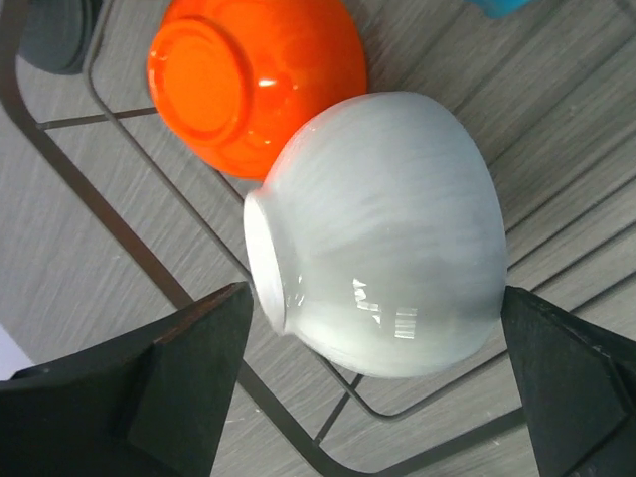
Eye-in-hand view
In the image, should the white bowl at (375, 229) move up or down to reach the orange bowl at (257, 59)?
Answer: Up
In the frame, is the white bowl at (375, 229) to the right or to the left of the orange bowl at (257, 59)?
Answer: Right
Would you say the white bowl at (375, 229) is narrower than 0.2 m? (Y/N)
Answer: Y
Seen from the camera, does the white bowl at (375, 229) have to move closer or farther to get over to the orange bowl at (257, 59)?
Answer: Farther
